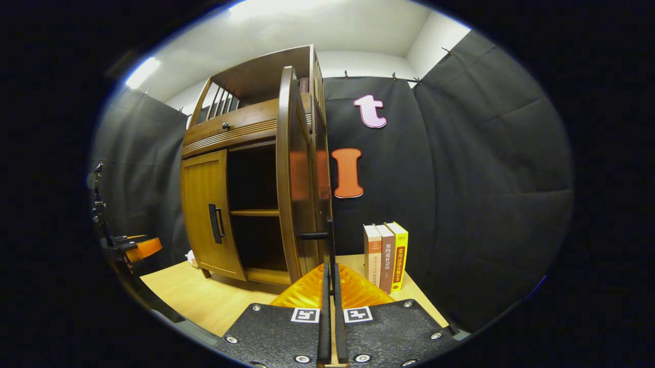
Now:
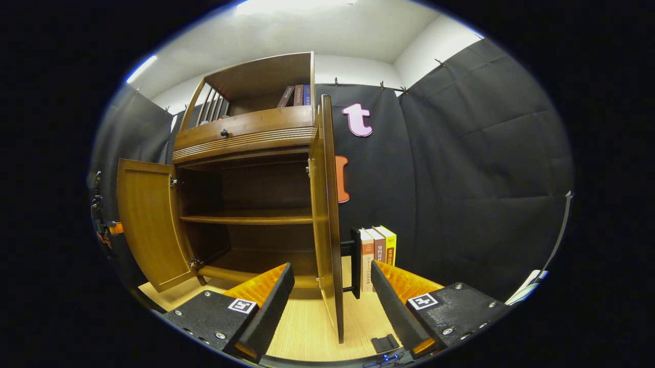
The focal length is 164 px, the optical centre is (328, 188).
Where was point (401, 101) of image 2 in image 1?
[416, 91]
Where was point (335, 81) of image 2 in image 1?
[345, 74]
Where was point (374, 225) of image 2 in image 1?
[387, 221]
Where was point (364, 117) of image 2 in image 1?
[377, 109]
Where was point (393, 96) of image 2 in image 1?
[407, 87]
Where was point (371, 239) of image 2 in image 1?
[378, 236]
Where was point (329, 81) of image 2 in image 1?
[338, 74]
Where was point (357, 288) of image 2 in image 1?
[335, 294]
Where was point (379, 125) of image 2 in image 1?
[394, 116]
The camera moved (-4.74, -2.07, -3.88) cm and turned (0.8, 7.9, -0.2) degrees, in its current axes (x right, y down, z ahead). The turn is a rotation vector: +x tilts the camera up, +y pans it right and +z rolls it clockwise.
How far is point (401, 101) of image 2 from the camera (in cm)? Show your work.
Match in image 1: (416, 91)
Lens distortion: too large to triangulate
Depth ≈ 89.0 cm
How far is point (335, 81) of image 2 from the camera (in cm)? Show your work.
Match in image 1: (345, 74)
Lens distortion: too large to triangulate
Depth ≈ 91.8 cm
